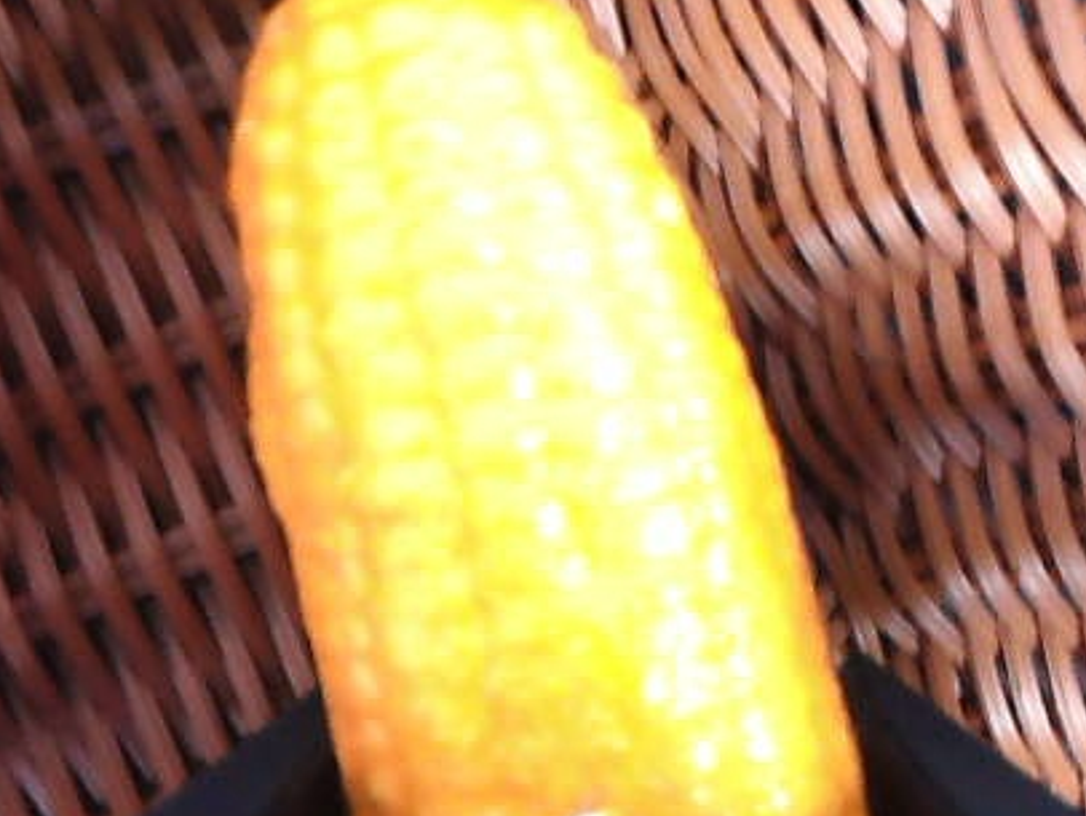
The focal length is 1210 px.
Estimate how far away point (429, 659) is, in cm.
8.9
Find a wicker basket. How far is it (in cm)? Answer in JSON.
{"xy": [961, 30], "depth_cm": 11.0}
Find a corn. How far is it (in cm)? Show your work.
Position in the image: (522, 464)
Edges: (293, 548), (770, 437)
Size in the image = sqrt((770 - 293)**2 + (548 - 437)**2) = 490 px
Physical size ~ 3.8 cm
Distance = focal length * physical size / size in the image = 1210 * 3.8 / 490 = 9.4 cm
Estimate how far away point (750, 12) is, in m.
0.126
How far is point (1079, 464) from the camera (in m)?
0.118
